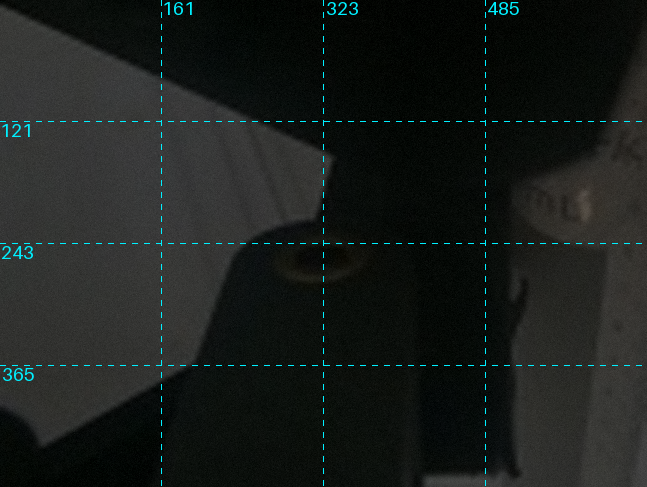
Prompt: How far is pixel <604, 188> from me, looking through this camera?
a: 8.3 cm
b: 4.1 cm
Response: a

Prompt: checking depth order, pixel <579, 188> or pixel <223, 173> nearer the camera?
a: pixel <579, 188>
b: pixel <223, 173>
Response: a

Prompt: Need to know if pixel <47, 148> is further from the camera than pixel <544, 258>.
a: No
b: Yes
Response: b

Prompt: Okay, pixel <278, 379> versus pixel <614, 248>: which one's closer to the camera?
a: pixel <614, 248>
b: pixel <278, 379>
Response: b

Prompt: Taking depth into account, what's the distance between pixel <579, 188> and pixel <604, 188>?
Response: 0.2 cm

